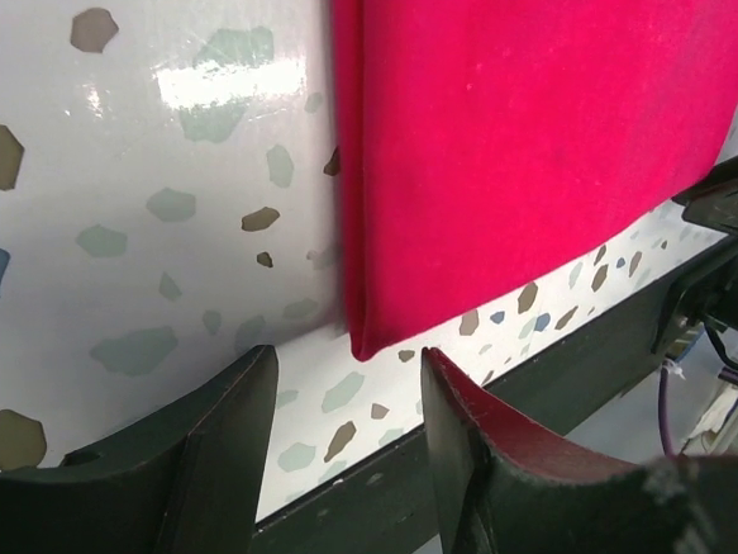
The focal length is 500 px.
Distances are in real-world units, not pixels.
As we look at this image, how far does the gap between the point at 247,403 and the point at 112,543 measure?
5.2 centimetres

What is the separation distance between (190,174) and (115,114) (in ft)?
0.063

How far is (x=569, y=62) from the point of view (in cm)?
15.1

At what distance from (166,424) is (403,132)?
3.42 inches

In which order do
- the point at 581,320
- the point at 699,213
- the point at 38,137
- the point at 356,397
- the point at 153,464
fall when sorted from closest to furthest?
the point at 153,464, the point at 38,137, the point at 356,397, the point at 699,213, the point at 581,320

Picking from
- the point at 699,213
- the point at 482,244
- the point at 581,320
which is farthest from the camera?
the point at 581,320

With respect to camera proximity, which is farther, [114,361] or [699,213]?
[699,213]

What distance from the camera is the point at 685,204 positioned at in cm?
27.1

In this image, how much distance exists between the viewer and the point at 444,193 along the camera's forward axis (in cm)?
14.6

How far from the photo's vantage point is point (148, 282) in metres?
0.117

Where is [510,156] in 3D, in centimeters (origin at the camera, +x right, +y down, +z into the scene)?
(4.5, -3.8, 15.5)

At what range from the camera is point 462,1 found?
0.118 metres

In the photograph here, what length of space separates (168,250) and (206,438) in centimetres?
5.1

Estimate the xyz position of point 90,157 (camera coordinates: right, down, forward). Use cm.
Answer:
(-5.5, -2.3, 9.6)

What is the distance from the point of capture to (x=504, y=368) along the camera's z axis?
26.0 centimetres

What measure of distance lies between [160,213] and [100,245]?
0.014m

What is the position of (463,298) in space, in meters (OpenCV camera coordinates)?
(0.034, 0.008, 0.177)

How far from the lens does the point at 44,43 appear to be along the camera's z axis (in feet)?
0.273

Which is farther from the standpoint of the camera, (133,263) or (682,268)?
(682,268)

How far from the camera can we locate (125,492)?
5.5 centimetres

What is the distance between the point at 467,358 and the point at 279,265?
0.405 feet

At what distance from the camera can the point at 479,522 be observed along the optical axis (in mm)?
71

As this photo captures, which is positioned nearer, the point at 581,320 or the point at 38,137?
the point at 38,137
